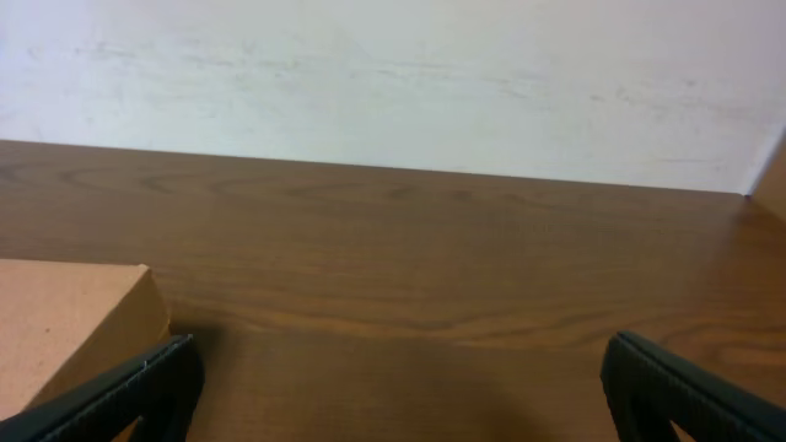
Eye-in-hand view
Does the box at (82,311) lie closer than 9 cm to the tips of the claw?
Answer:
nope
